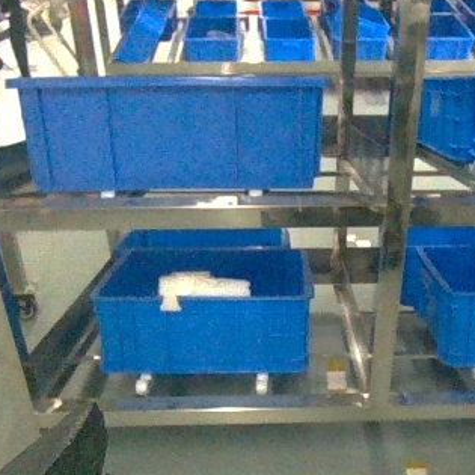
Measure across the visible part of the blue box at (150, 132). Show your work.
Actual size ≈ 44.5 cm
Opposite edges: (28, 134), (320, 131)
Size in pixels = √((320 − 28)² + (134 − 131)²) = 292 px
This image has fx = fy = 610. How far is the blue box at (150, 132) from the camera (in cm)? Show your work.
Distance from the camera = focal length × actual size ÷ size in pixels = 610 × 44.5 ÷ 292 = 93.0 cm
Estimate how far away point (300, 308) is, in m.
1.163
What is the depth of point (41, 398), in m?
1.135
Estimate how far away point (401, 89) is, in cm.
83.7
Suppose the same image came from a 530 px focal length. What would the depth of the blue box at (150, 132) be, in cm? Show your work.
Distance from the camera = focal length × actual size ÷ size in pixels = 530 × 44.5 ÷ 292 = 80.8 cm
